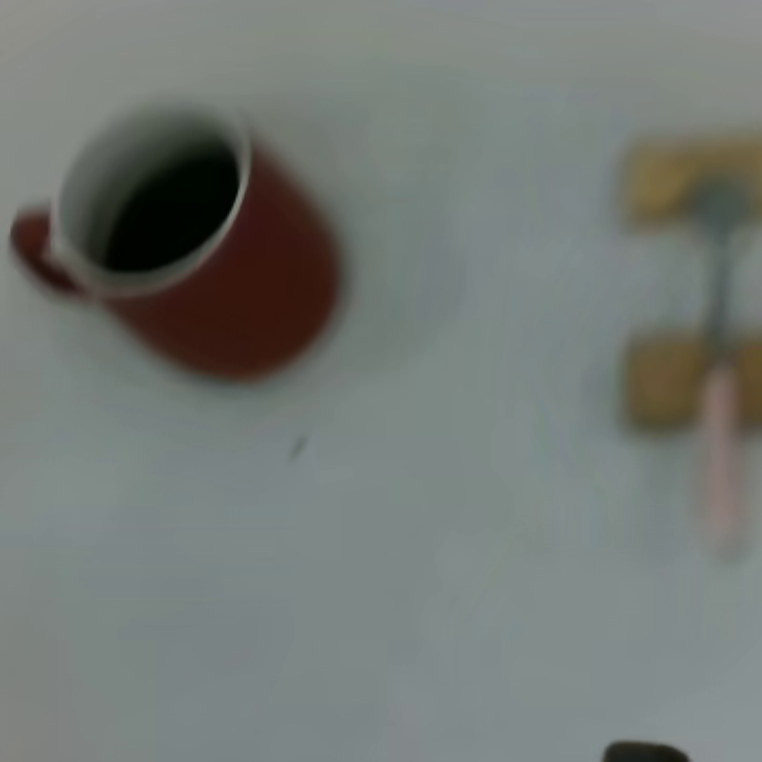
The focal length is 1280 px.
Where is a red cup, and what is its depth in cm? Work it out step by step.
Location: (230, 302)
Endpoints: (84, 150), (300, 354)
Size in pixels = √((300 - 84)² + (354 - 150)²) = 297 px
Actual size ≈ 11.3 cm
Distance from the camera = focal length × actual size / size in pixels = 1280 × 11.3 / 297 = 48.7 cm
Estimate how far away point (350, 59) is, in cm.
56.6
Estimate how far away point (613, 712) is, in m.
0.435
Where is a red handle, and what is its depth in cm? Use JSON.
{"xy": [30, 234], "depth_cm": 53.6}
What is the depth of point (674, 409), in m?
0.439
